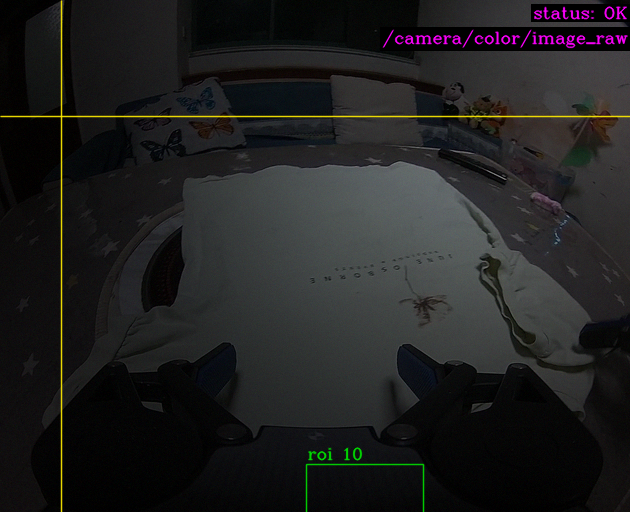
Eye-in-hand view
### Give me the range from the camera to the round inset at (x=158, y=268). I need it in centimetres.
The round inset at (x=158, y=268) is at a depth of 25.3 centimeters.

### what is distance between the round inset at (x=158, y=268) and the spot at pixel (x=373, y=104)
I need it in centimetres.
The vector from the round inset at (x=158, y=268) to the spot at pixel (x=373, y=104) has a length of 177.8 centimeters.

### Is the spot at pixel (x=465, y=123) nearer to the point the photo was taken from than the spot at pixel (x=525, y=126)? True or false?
false

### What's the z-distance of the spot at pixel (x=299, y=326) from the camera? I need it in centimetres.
From where the picture was taken, the spot at pixel (x=299, y=326) is about 20.8 centimeters away.

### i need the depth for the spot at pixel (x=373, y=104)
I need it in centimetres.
The distance from the camera to the spot at pixel (x=373, y=104) is 158.0 centimeters.

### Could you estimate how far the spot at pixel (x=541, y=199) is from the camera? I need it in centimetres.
Relative to the camera, the spot at pixel (x=541, y=199) sits at a depth of 43.1 centimeters.

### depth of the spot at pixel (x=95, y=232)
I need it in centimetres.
The range from the camera to the spot at pixel (x=95, y=232) is 28.9 centimeters.

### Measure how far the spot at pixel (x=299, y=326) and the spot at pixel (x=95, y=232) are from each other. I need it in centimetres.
As the crow flies, the spot at pixel (x=299, y=326) to the spot at pixel (x=95, y=232) is 29.7 centimeters.

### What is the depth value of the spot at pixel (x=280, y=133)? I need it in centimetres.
The spot at pixel (x=280, y=133) lies at roughly 166.5 centimeters from the camera.

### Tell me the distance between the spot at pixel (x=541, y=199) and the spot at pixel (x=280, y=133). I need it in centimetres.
Measured point to point, the spot at pixel (x=541, y=199) and the spot at pixel (x=280, y=133) are 158.8 centimeters apart.

